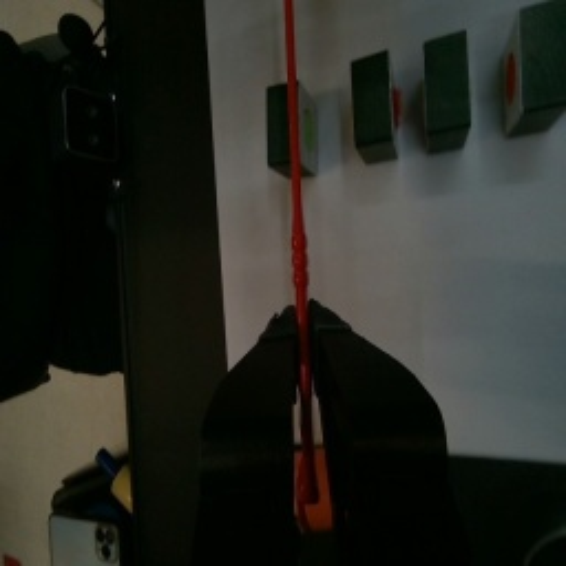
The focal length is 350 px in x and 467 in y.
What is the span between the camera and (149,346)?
0.322 meters

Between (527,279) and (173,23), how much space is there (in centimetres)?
32.1

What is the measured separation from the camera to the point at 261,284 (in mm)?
274

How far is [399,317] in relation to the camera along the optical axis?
232 mm

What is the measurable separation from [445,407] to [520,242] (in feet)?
0.290

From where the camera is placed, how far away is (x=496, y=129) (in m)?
0.210

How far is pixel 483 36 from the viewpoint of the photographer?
213 mm

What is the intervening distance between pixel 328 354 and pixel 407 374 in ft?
0.071

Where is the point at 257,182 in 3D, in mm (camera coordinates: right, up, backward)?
(-22, 60, -276)

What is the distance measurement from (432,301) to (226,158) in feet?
0.593

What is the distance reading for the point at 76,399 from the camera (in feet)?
3.470

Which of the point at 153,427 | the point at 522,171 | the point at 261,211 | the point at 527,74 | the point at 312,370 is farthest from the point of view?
the point at 153,427

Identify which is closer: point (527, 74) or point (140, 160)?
point (527, 74)

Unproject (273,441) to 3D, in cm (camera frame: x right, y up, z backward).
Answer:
(-0.3, -2.5, -7.2)

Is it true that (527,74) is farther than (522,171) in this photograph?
No

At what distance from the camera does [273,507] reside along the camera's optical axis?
0.229 ft

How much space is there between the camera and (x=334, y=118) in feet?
0.824

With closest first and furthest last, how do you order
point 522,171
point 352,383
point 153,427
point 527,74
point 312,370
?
point 352,383 → point 312,370 → point 527,74 → point 522,171 → point 153,427

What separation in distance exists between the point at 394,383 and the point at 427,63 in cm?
15.9

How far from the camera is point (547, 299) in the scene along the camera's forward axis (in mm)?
199

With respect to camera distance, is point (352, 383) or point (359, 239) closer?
point (352, 383)

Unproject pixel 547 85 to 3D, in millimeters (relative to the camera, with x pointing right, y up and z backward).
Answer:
(125, 71, -163)

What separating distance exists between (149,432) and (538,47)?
0.350m
